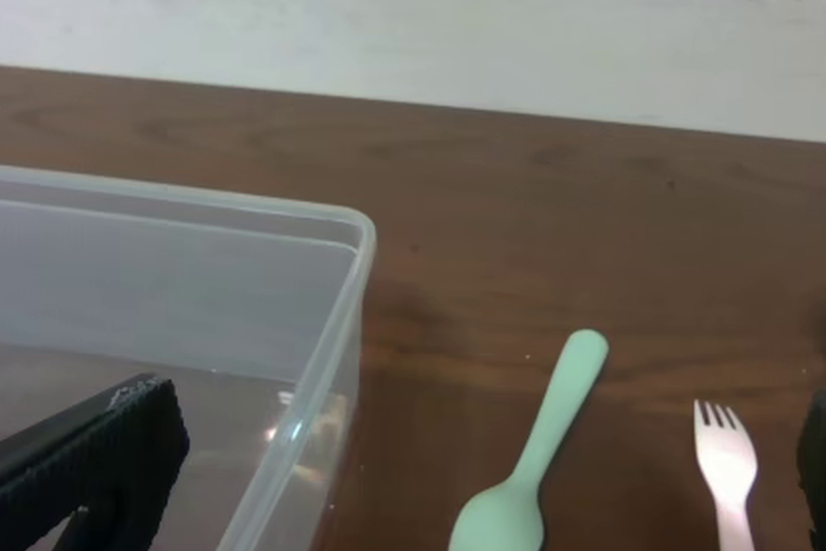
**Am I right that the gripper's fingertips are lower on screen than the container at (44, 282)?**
yes

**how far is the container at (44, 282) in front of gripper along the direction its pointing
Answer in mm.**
190 mm

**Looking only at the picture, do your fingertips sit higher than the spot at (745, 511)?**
yes

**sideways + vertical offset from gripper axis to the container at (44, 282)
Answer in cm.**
21.0 cm left, 9.3 cm down

